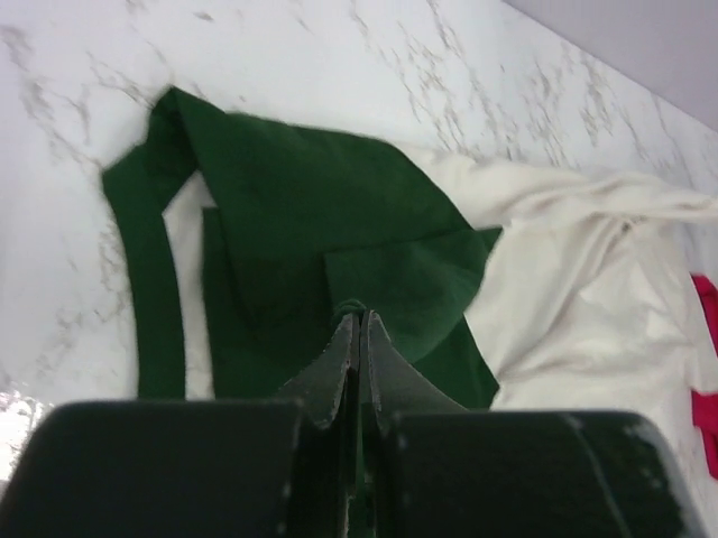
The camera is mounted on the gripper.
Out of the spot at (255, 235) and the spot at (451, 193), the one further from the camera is the spot at (451, 193).
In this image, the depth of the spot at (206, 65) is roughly 29.6 centimeters.
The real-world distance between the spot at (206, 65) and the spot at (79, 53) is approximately 7.4 centimeters.
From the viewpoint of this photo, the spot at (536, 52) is 50.2 centimeters away.
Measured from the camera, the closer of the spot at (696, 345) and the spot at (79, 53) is the spot at (79, 53).
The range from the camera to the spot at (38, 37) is 24.8 centimeters.
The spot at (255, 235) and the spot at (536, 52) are 42.1 centimeters apart.
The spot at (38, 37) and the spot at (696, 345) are 69.1 centimeters apart.
